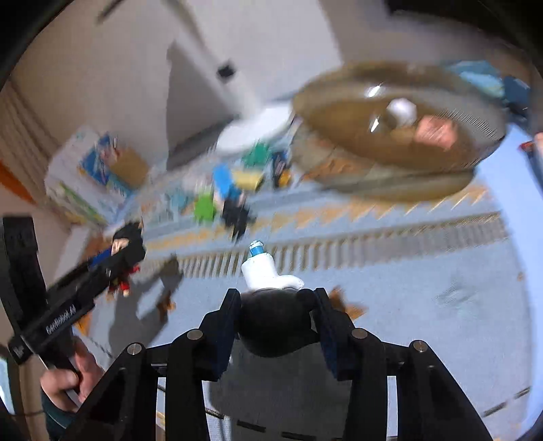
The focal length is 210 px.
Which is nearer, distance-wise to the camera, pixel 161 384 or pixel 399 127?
pixel 161 384

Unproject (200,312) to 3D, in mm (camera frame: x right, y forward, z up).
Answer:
(-77, 202, -76)

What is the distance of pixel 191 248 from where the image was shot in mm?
261

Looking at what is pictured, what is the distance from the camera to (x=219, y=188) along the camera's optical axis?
26.0cm

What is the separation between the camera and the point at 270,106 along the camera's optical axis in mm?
366

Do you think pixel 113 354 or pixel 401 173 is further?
pixel 113 354

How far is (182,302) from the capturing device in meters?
0.220

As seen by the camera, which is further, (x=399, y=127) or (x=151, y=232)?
(x=151, y=232)

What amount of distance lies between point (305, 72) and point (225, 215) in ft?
1.140

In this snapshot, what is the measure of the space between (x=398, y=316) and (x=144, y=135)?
687 millimetres

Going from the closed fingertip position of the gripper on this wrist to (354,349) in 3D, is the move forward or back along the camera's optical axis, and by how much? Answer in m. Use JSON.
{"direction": "back", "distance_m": 0.061}

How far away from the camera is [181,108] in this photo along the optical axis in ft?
1.339

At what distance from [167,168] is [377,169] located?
0.499 m

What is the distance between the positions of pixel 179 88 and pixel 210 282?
0.451 m

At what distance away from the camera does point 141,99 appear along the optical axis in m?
0.368

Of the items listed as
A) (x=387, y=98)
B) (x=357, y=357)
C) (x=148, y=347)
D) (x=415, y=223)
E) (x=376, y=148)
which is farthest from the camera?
(x=387, y=98)

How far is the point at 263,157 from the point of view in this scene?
285 millimetres

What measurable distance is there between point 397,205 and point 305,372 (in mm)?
166

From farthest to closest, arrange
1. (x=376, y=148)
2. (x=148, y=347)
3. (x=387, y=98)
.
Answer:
(x=387, y=98)
(x=148, y=347)
(x=376, y=148)

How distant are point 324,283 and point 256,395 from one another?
0.364 ft

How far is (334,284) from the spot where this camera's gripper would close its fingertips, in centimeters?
5.8

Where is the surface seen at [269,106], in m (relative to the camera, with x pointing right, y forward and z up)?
(-0.008, 0.368, 0.275)

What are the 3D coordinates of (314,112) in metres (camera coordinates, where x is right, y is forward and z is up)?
(0.053, 0.236, 0.168)

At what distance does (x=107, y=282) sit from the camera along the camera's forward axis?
122 millimetres

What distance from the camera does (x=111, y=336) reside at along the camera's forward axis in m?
0.248

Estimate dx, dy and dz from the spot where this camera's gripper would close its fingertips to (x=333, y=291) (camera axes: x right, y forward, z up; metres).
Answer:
(0.046, 0.031, -0.004)

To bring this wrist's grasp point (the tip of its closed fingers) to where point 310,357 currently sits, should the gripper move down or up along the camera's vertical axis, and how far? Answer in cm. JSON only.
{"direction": "down", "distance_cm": 5.2}
